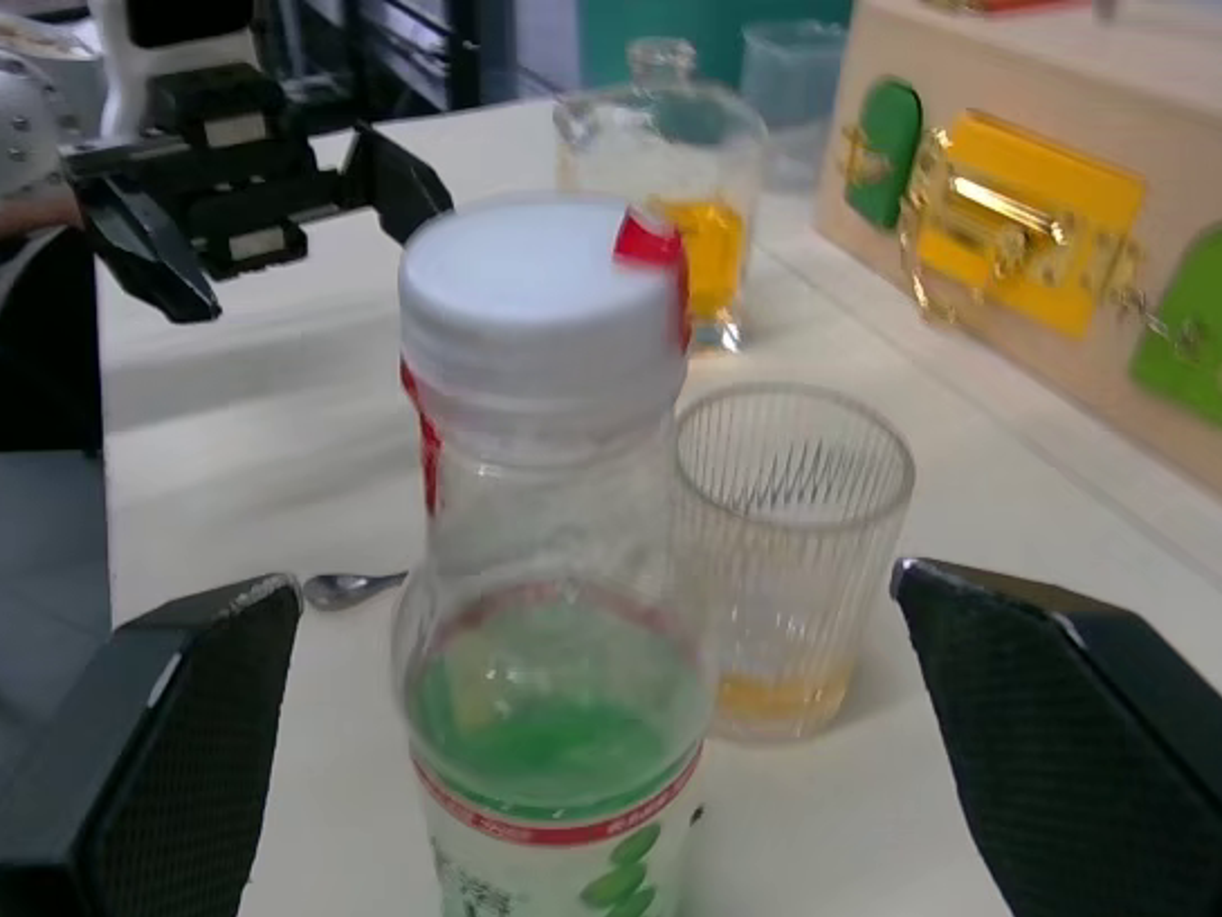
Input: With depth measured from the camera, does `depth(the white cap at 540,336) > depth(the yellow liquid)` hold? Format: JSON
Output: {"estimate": "no"}
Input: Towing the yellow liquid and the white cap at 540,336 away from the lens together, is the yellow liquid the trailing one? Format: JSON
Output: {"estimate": "no"}
